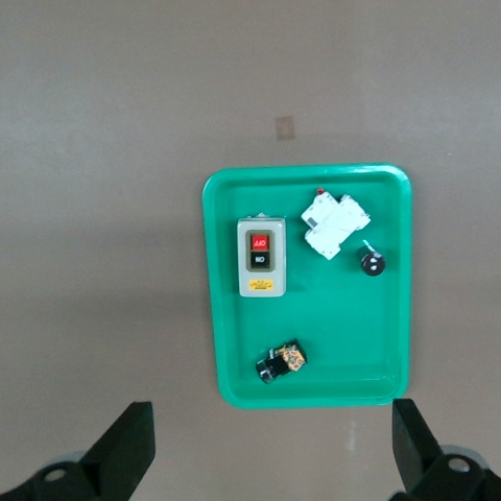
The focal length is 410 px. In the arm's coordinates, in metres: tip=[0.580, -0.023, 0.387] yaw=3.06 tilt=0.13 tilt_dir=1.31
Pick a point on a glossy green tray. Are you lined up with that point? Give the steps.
Glossy green tray: pixel (347, 315)
Spot straight below the gripper: (299, 239)
Gap right in the image ~ 0.063 m
Gap up in the image ~ -0.109 m
Image right, in the arm's axes = (cos(yaw), sin(yaw)) = (cos(3.06), sin(3.06)) = (-0.997, 0.082)
Image up, in the arm's axes = (-sin(yaw), cos(yaw)) = (-0.082, -0.997)
Move = gap right * image right + gap up * image up = 0.063 * (-0.997, 0.082) + (-0.109) * (-0.082, -0.997) = (-0.054, 0.114) m
Target = tip + move = (0.580, -0.023) + (-0.054, 0.114) = (0.526, 0.091) m
Length of the move = sqrt((-0.054)**2 + 0.114**2) = 0.126 m
Lined up (within 0.02 m)? 0.126 >= 0.02, so no
